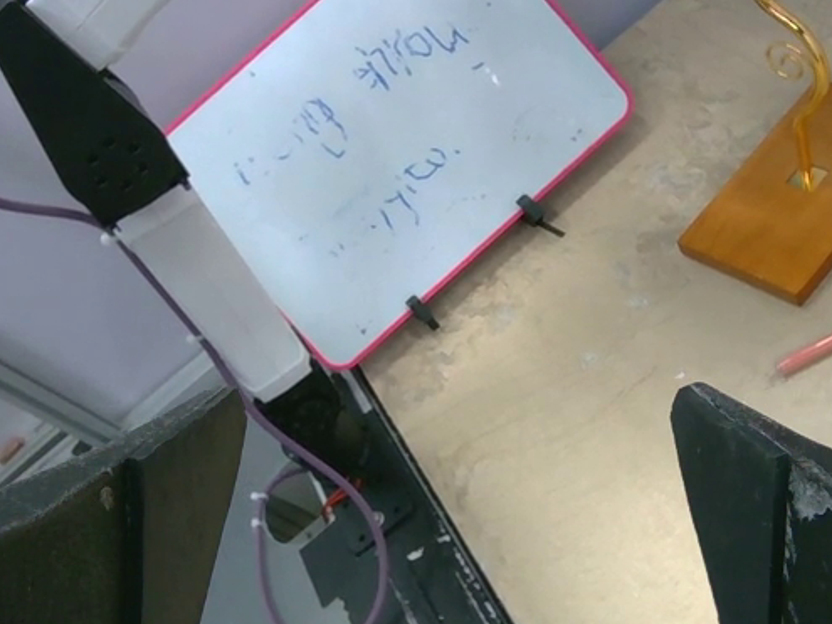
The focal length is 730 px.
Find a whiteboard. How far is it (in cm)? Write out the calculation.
Position in the image: (427, 98)
Opposite edges: (294, 19), (490, 240)
Size in the image = √((490 − 294)² + (240 − 19)²) = 295 px
Physical size ≈ 29.2 cm
Depth = focal length × physical size ÷ size in the image = 730 × 29.2 ÷ 295 = 72.3 cm
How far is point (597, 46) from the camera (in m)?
0.907
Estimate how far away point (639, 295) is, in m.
0.662
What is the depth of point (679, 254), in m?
0.666
